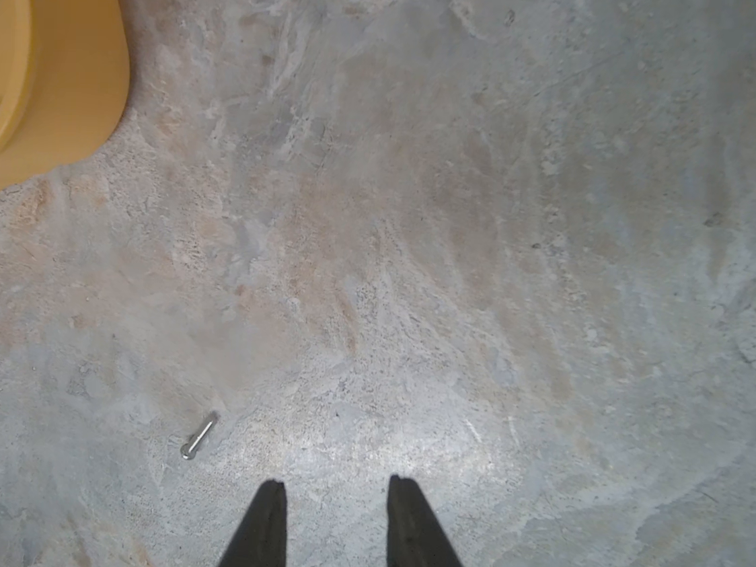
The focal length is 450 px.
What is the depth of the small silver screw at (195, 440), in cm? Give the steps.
True span ≈ 2.5 cm
Edges: (183, 457), (217, 414)
Span in pixels = √((217 − 183)² + (457 − 414)²) = 55 px
Distance = focal length × true span ÷ span in pixels = 450 × 2.5 ÷ 55 = 20.5 cm
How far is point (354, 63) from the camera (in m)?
0.184
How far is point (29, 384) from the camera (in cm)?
24.9
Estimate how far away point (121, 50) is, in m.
0.200
